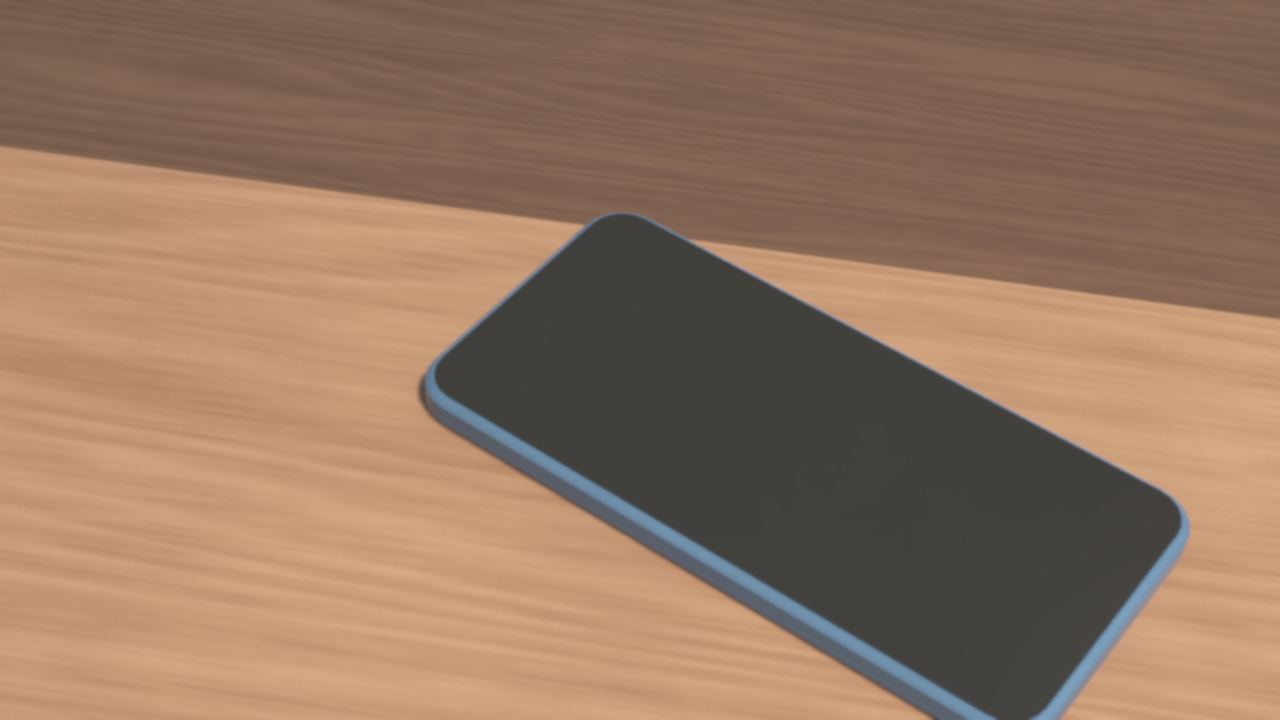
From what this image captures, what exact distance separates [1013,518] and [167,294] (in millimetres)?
193

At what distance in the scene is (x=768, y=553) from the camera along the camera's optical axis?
458 millimetres

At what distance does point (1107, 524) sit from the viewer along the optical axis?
0.465 meters

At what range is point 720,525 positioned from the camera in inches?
18.22

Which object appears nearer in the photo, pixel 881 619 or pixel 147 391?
pixel 881 619

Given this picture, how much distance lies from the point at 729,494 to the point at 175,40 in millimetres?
1321

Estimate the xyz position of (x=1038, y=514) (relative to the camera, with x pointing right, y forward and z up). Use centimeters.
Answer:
(8.1, 46.7, -3.1)

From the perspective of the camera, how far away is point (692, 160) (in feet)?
5.360

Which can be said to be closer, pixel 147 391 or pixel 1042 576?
pixel 1042 576

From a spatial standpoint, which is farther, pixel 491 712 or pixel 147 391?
pixel 147 391

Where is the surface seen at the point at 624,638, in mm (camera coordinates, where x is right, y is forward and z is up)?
(-3, 453, -55)

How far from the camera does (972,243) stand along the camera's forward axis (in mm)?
1582

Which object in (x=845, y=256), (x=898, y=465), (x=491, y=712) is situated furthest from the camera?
(x=845, y=256)

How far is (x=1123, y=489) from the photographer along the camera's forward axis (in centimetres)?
47.2

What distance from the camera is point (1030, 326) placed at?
51.5 cm

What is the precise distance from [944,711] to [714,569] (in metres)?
0.054

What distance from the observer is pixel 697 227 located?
5.205 feet

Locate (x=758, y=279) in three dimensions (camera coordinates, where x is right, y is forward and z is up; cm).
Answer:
(2.6, 51.1, 1.8)

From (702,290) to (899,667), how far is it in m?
0.107

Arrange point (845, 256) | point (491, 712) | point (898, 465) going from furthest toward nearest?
point (845, 256) → point (898, 465) → point (491, 712)

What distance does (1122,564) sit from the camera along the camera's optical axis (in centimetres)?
45.8

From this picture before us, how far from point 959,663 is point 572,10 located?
1.350 metres

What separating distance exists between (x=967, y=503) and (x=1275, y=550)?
6.4 centimetres
